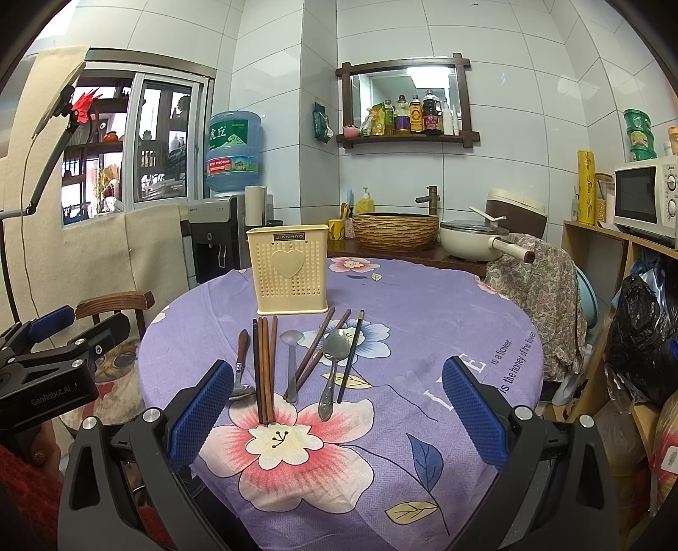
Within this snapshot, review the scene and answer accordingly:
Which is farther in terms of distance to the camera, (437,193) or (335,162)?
(335,162)

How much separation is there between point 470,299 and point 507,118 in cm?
115.8

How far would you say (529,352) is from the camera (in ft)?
1.001

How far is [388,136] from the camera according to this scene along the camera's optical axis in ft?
3.771

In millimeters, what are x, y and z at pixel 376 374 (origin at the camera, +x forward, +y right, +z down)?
(297, 46, 106)

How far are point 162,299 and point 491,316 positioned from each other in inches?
49.90

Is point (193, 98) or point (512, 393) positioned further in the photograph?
point (193, 98)

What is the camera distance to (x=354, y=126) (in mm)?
1250

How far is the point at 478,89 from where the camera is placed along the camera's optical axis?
93.0 centimetres

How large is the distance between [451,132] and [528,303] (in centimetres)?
86.4

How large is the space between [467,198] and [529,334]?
3.359ft

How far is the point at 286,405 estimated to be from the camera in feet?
0.815

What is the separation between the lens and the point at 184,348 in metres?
0.345

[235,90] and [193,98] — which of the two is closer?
[193,98]

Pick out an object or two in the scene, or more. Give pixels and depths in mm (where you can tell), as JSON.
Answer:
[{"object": "dark chopstick", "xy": [351, 355], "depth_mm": 340}, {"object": "ornate spoon", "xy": [333, 368], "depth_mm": 313}, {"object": "draped chair", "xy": [539, 287], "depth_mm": 728}, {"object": "steel spoon", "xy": [291, 360], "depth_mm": 330}, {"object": "microwave", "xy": [647, 199]}]

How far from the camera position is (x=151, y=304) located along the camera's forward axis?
540 millimetres

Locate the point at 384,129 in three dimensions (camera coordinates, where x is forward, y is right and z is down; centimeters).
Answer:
(115.5, 23.9, -80.5)

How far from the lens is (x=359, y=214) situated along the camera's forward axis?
1054 millimetres
